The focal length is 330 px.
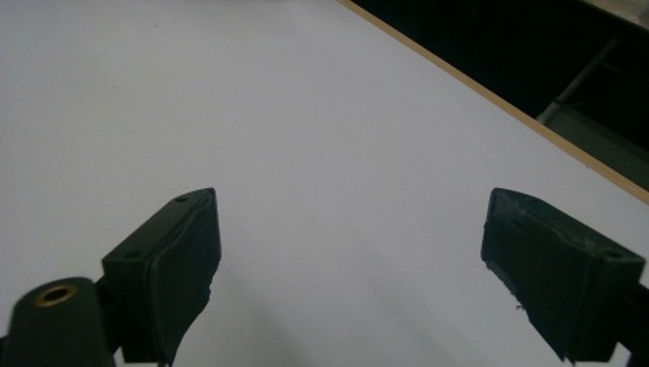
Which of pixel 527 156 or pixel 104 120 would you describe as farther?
pixel 527 156

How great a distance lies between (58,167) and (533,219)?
0.20m

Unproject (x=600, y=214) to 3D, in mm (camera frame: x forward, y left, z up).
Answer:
(283, -237, -27)

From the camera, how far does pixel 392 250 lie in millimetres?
187

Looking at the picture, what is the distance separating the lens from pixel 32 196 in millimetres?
146

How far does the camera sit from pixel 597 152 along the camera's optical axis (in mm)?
1416

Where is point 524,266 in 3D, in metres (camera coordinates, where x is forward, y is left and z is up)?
(0.080, -0.049, -0.020)

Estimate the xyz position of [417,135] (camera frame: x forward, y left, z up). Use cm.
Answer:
(28.6, -8.0, 4.1)

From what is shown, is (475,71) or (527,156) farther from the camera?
(475,71)

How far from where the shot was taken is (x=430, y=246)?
0.649ft

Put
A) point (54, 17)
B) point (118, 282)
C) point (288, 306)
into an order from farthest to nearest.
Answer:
point (54, 17) > point (288, 306) > point (118, 282)

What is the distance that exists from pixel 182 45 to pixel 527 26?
1552 millimetres

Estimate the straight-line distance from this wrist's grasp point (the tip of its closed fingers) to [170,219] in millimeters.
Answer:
57

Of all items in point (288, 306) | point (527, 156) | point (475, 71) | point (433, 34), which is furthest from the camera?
point (475, 71)

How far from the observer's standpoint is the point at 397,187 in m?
0.23

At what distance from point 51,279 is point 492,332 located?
198 millimetres

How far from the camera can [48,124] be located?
17.6cm

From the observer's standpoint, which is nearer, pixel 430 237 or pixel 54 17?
pixel 430 237

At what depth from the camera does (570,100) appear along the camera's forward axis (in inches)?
55.44

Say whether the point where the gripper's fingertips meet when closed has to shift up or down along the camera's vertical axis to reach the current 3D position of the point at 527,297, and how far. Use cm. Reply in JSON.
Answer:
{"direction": "down", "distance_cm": 2.1}

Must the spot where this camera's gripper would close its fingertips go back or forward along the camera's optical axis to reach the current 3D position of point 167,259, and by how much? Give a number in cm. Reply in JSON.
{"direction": "back", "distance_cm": 4.8}

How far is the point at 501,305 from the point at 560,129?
1.64 meters

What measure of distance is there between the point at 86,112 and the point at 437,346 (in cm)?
22.6

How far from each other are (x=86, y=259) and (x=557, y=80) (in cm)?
172.8

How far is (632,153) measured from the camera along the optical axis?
4.382 ft

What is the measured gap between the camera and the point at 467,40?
1455 mm

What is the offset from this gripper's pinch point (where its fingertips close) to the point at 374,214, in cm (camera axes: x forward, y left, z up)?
(9.0, -2.2, -1.3)
